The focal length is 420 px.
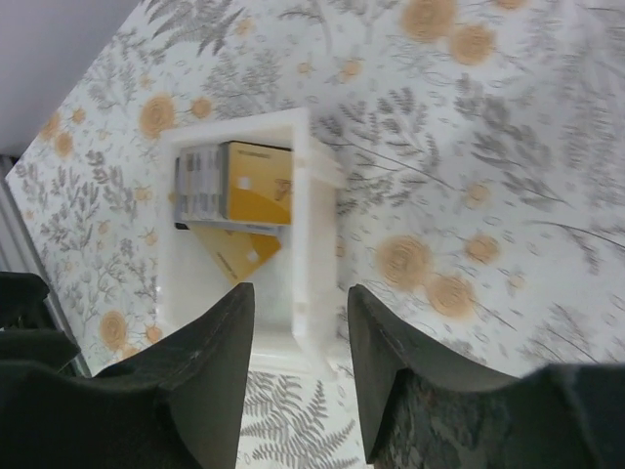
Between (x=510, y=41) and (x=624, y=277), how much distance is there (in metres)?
0.168

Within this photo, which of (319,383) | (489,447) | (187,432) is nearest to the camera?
(489,447)

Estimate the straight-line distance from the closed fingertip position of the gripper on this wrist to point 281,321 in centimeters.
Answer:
20.5

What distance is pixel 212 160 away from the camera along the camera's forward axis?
0.293m

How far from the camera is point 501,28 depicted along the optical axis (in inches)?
11.40

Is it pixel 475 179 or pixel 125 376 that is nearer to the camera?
pixel 125 376

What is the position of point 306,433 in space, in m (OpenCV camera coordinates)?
(-0.005, 0.158, 0.333)

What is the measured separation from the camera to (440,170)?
11.87 inches

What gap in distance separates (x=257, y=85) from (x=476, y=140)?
0.189m

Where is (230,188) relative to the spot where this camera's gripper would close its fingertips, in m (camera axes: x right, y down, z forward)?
(-0.051, -0.051, 0.136)

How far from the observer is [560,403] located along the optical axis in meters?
0.033

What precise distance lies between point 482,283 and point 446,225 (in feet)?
0.152

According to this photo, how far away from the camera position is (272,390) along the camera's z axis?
1.139 ft

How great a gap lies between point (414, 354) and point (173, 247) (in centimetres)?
25.3

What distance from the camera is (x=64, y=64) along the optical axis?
1.578 ft

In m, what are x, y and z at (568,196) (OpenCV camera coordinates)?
(0.162, -0.024, 0.269)

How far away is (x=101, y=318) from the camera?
432mm

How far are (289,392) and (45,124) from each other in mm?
419

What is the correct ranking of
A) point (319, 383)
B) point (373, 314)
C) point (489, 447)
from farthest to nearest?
point (319, 383), point (373, 314), point (489, 447)

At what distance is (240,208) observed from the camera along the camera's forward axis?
0.286 metres

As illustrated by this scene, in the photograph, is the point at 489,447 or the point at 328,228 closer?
the point at 489,447

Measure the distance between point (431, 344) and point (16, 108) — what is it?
0.582 m

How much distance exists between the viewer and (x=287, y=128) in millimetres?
270

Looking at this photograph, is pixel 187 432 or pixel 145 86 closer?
pixel 187 432

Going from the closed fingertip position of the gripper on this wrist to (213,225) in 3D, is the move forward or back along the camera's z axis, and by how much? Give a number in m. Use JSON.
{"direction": "forward", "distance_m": 0.165}

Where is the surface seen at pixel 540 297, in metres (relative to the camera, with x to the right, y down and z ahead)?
(0.146, 0.040, 0.272)

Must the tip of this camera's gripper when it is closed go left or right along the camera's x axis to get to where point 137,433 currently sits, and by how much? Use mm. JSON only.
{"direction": "left", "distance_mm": 18}
